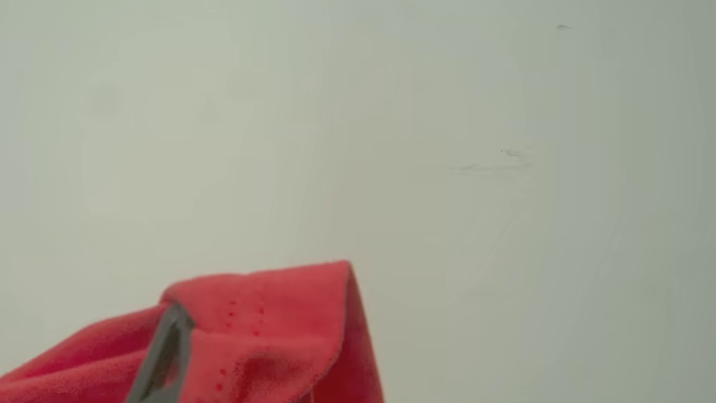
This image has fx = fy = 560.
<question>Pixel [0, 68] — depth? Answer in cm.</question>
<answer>I'd estimate 45.7 centimetres.</answer>
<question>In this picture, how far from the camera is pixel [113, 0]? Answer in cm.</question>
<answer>It's 47.1 centimetres away.</answer>
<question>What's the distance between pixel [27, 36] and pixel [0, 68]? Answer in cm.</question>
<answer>Somewhere around 3.8 centimetres.</answer>
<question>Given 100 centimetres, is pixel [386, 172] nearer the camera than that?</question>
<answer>Yes</answer>
